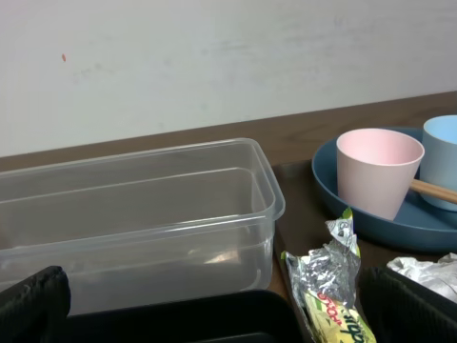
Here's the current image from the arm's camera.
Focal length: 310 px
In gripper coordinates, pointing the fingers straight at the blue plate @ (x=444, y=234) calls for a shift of 18.8 cm right and 8.2 cm down.
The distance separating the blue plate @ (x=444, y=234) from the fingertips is 24.2 cm.
